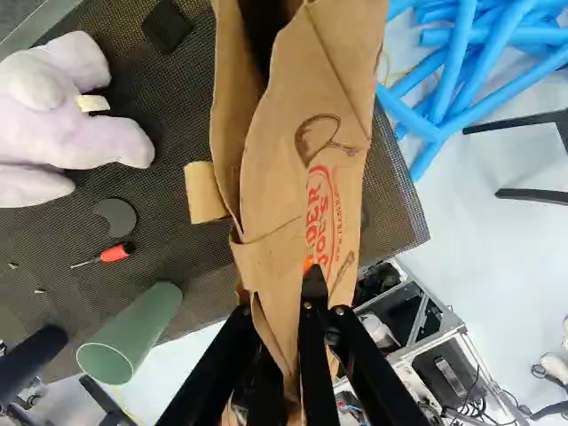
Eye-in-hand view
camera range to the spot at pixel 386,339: 0.698 m
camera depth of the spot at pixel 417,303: 0.753 m
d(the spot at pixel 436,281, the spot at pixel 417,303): 0.498 m
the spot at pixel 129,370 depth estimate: 0.333 m
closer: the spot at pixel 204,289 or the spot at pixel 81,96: The spot at pixel 81,96
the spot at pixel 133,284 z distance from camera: 0.455 m
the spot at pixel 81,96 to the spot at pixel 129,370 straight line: 0.416 m
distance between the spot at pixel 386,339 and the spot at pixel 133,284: 0.745 m
